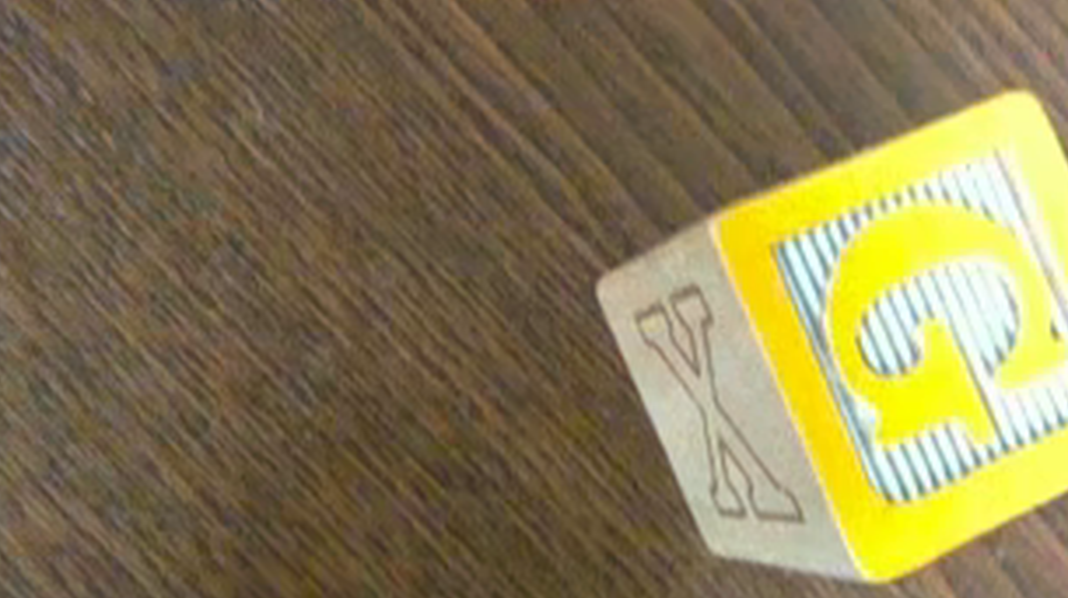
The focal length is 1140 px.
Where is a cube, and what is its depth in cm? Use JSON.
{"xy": [880, 337], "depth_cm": 8.6}
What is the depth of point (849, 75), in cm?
12.3
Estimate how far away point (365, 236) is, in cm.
11.3
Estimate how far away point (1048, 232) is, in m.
0.09
